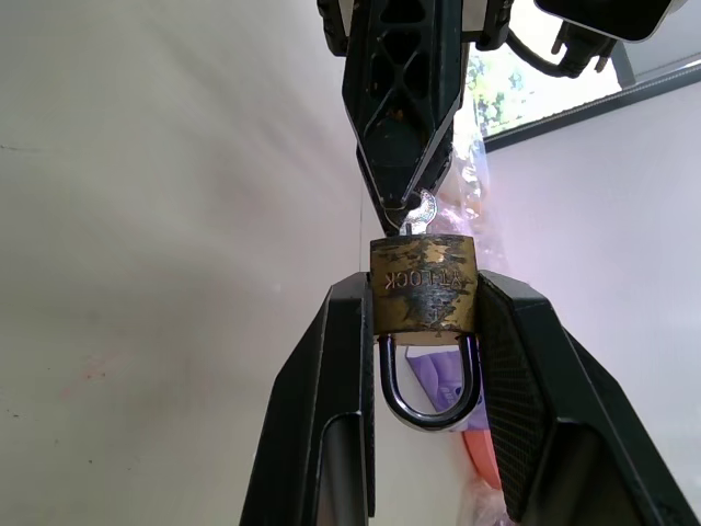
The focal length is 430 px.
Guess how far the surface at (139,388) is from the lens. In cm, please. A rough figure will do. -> 16 cm
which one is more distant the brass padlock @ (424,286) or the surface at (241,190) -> the surface at (241,190)
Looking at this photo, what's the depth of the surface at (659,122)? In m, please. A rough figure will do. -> 0.79 m
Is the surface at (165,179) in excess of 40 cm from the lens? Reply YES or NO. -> NO
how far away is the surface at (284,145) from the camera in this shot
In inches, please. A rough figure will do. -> 12 in
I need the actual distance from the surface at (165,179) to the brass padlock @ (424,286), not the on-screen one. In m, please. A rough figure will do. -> 0.15 m
